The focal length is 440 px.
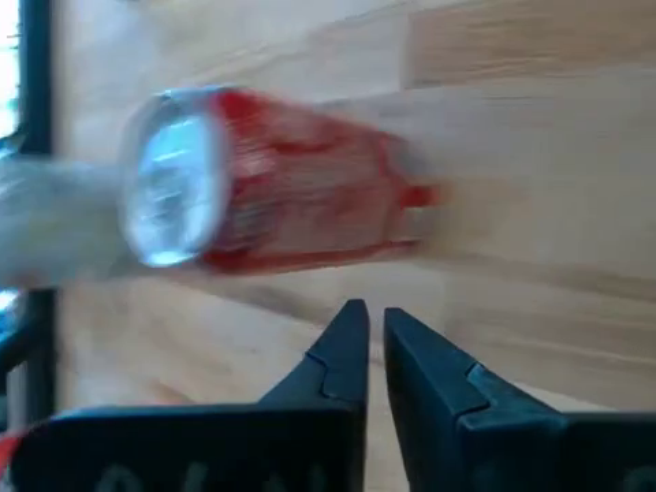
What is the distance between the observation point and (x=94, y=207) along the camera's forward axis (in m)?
0.202

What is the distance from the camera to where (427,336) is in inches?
3.39

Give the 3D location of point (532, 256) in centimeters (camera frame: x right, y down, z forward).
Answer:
(8.7, 0.4, 18.6)

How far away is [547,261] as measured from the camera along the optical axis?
182mm

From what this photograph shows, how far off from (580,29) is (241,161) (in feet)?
0.469

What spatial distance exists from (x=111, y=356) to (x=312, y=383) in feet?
1.480

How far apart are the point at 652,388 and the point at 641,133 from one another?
95 mm

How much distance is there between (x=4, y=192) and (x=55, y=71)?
41.8 centimetres

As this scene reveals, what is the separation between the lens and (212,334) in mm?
338

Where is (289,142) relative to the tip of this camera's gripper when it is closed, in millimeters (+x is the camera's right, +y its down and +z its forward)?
(-27, -53, 42)

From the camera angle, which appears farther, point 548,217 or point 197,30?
point 197,30

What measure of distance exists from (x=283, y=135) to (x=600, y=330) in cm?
14.2

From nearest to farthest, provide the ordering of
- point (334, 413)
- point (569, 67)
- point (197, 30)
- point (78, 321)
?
1. point (334, 413)
2. point (569, 67)
3. point (197, 30)
4. point (78, 321)

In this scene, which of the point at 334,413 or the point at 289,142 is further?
the point at 289,142

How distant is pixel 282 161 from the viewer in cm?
14.7

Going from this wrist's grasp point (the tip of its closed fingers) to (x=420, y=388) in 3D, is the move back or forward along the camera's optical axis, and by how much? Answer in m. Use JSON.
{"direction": "back", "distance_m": 0.035}

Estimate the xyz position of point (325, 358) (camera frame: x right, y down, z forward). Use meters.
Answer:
(0.000, 0.019, 0.075)

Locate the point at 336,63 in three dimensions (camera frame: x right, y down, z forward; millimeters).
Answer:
(5, -103, 249)

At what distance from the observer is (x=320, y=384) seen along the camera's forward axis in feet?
0.217

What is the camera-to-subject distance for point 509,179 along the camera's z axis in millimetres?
191

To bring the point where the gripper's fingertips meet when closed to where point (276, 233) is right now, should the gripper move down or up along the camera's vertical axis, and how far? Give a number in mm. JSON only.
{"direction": "up", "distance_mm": 23}

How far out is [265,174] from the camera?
142 millimetres

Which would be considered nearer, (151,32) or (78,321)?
(151,32)

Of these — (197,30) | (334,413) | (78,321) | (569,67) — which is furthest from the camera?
(78,321)

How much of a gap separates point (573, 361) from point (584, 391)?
1.2cm

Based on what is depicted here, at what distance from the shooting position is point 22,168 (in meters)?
0.191

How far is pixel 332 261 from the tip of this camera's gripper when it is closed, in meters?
0.078
